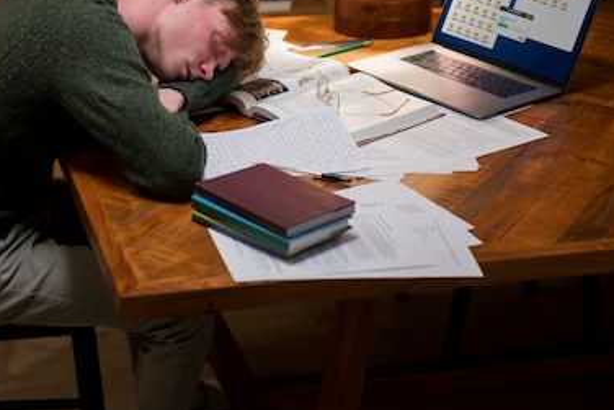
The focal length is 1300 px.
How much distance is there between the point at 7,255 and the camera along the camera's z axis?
221cm

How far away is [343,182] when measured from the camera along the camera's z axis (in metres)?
2.11

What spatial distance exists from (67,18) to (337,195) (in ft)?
1.67

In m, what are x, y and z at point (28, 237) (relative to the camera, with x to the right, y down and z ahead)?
(-0.48, 0.06, 2.25)

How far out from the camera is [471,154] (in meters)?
2.25

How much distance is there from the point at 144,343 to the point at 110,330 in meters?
0.97

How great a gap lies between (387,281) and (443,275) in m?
0.08

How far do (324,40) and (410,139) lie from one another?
2.23 feet

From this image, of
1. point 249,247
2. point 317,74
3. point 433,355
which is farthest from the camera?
point 433,355

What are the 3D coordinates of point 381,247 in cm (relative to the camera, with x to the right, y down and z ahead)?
(11, 6, 187)

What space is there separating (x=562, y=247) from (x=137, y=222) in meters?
0.62

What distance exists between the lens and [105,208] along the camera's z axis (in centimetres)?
199

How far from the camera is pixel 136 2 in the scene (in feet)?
7.38

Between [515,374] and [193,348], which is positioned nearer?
[193,348]

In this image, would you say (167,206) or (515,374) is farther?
(515,374)

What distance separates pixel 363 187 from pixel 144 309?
509mm

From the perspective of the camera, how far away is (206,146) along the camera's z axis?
86.1 inches

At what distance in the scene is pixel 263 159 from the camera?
217cm

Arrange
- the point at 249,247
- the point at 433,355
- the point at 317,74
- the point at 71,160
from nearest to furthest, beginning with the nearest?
the point at 249,247
the point at 71,160
the point at 317,74
the point at 433,355

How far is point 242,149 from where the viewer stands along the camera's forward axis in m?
2.21

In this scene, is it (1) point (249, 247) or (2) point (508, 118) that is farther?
(2) point (508, 118)

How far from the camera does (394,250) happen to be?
73.5 inches

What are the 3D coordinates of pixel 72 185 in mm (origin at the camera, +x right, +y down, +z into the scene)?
(-380, -32, 2102)
